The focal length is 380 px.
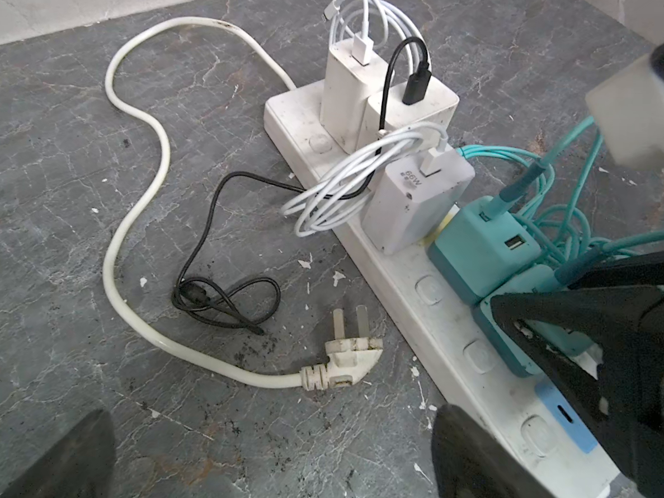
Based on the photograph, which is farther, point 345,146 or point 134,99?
point 134,99

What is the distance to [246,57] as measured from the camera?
36.8 cm

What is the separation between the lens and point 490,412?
218 millimetres

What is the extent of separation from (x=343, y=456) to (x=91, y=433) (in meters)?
0.168

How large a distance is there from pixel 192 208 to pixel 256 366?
4.74 inches

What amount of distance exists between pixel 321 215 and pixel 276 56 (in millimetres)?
228

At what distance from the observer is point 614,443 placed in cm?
15.1

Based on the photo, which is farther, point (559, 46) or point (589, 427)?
point (559, 46)

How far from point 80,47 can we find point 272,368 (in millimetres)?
352

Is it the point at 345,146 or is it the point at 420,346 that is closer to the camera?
the point at 420,346

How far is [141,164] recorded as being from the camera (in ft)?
0.929

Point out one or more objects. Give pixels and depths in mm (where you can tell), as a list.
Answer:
- white power strip (395, 273): 246 mm
- pronged plug (516, 362): 218 mm
- black cable coil (226, 303)

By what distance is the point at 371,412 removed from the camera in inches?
9.24

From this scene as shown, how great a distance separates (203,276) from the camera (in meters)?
0.251

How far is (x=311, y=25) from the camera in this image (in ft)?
1.357

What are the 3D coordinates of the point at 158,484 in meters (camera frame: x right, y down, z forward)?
(-0.093, 0.116, 0.194)

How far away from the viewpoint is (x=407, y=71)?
0.787ft

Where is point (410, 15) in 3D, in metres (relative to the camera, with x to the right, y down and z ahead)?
(0.091, -0.262, 0.453)
